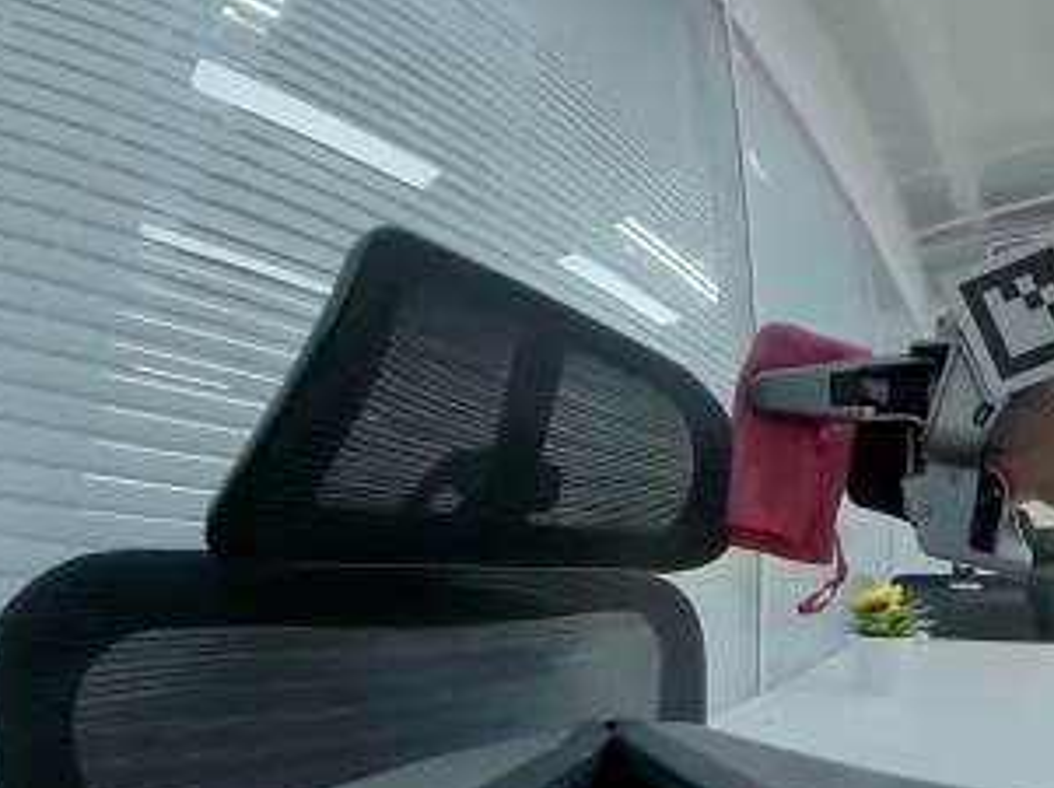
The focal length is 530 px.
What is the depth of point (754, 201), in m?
1.04
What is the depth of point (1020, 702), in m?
0.63
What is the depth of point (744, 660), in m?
0.80
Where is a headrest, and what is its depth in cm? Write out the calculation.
Location: (470, 439)
Edges: (466, 563), (475, 266)
Apparent span = sqrt((475 - 466)^2 + (563 - 266)^2) = 297 px
Real span ≈ 16.9 cm
Depth = focal length * real span / apparent span = 530 * 16.9 / 297 = 30.2 cm
